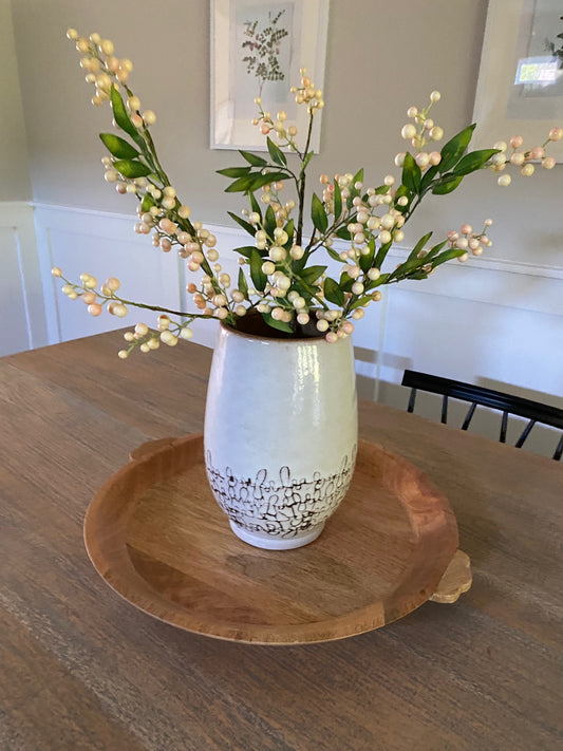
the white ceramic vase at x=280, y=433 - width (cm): 17.2
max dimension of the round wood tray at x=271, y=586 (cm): 46.0
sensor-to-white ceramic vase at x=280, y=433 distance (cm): 88.7
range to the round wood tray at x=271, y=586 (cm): 91.4
